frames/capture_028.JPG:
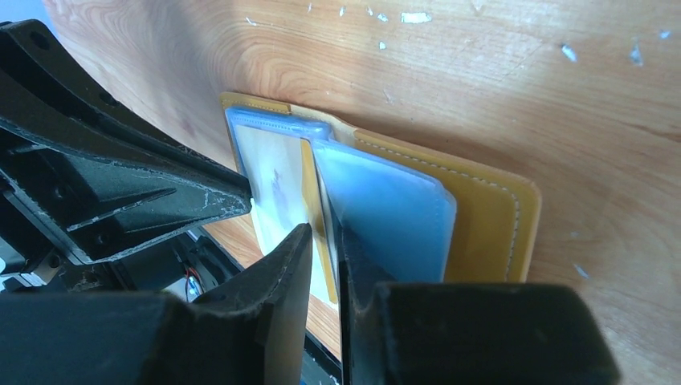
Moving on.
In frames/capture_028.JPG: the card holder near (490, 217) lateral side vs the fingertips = Right.
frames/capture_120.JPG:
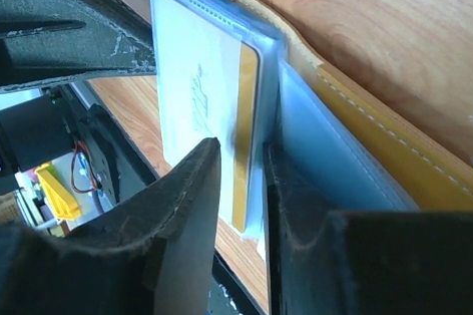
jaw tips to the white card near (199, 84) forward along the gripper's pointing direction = 0.019 meters.
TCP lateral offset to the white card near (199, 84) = Left by 0.014 meters.
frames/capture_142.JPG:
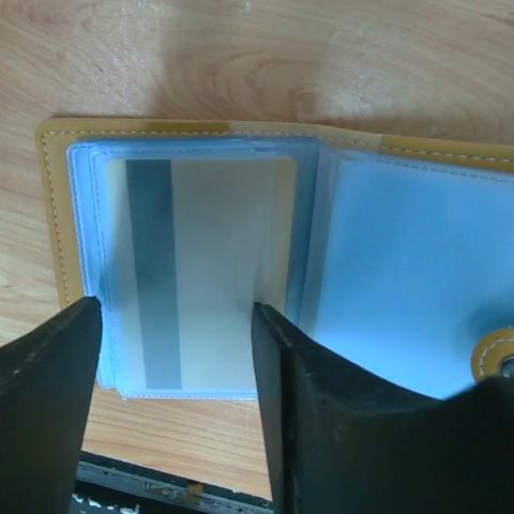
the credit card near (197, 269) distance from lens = 0.143 meters.
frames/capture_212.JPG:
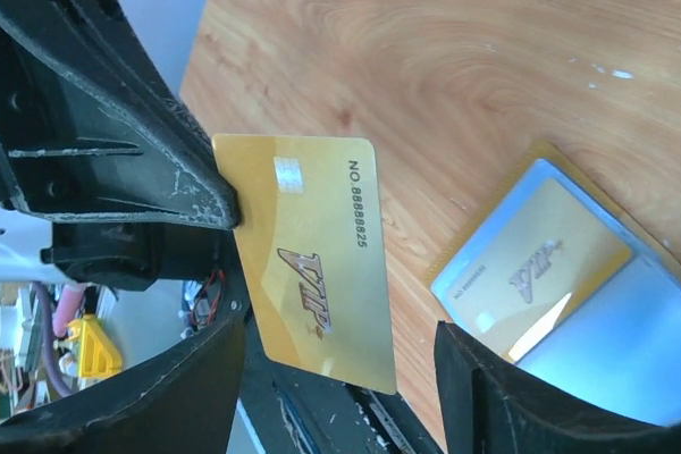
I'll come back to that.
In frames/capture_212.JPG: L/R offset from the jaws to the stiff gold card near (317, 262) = Left by 0.006 meters.
